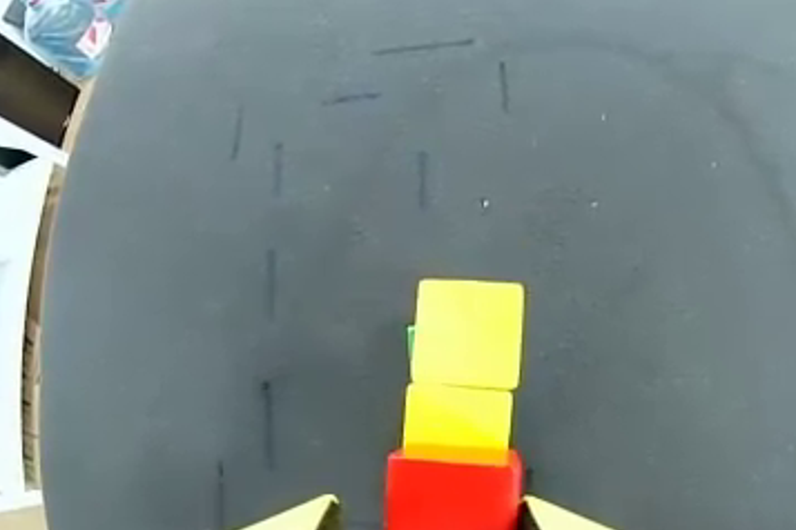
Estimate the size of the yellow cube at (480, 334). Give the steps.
Real size ≈ 3.0 cm
Opposite edges: (415, 330), (520, 337)
Size in pixels = √((520 - 415)² + (337 - 330)²) = 105 px
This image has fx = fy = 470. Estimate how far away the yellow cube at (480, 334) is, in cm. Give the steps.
Distance = focal length · real size / size in pixels = 470 · 3.0 / 105 = 13.4 cm
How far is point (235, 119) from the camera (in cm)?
26.1
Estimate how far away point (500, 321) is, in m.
0.132
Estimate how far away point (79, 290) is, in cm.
26.6
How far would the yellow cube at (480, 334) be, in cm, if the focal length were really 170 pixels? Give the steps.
Distance = focal length · real size / size in pixels = 170 · 3.0 / 105 = 4.9 cm
